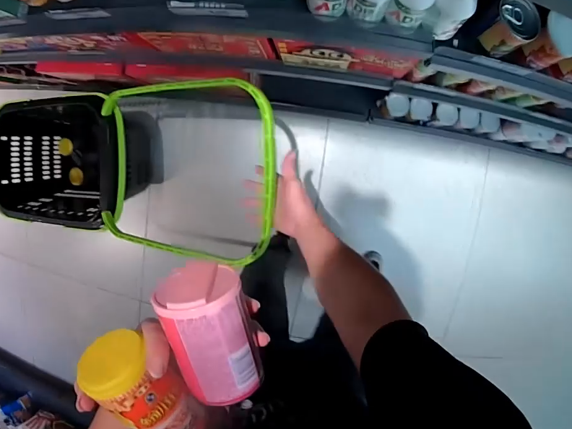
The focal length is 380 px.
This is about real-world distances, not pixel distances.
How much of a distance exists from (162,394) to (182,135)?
109.6 cm

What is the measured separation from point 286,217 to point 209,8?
1.198ft

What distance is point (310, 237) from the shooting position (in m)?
0.59

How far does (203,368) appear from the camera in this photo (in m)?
0.26

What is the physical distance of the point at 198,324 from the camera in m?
0.24

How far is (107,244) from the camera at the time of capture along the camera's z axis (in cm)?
132.1

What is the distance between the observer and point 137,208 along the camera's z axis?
1295mm

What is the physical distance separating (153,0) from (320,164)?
0.84 m

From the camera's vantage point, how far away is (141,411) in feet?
0.80

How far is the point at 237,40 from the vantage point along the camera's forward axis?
1.966ft

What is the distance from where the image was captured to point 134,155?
1117 mm

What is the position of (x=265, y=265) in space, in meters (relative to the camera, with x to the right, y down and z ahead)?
(-0.052, 0.136, 1.023)

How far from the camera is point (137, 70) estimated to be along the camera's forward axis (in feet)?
2.73

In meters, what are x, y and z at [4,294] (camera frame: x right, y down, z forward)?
(-1.247, 0.406, 1.359)

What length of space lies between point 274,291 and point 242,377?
2.090 ft

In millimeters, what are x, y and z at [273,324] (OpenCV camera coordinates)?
(-20, 230, 782)
